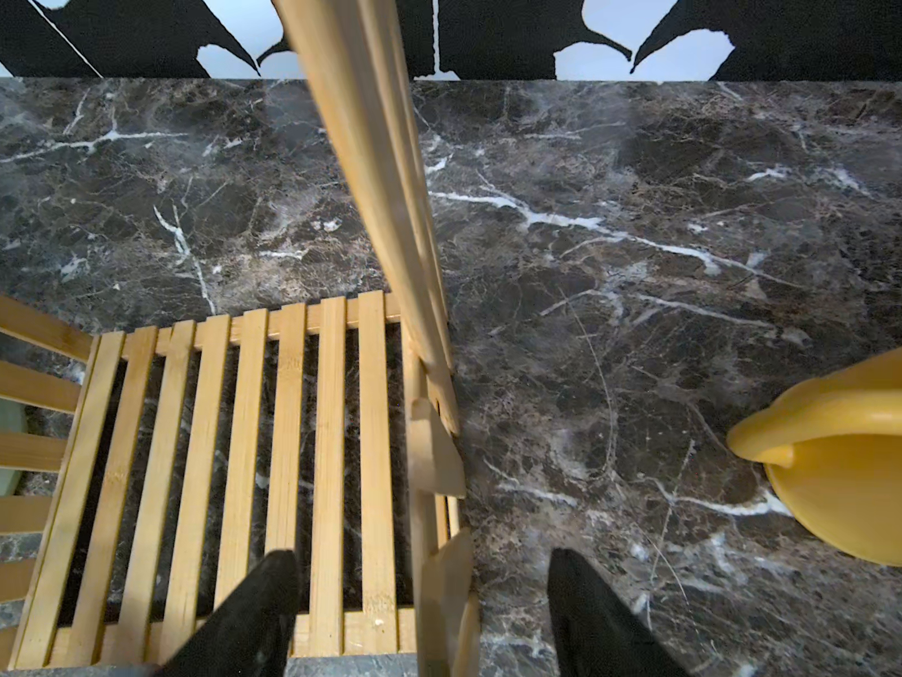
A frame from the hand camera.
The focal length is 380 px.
<question>Which way and how far, horizontally and vertically, to line the fingers up with the handle at <845, 412>?</question>
<answer>16.0 cm to the right, 0.4 cm up</answer>
<question>Suppose you drive the end effector forward by 3 cm. Would you still come up short of the handle at <845, 412>?</question>
<answer>yes</answer>
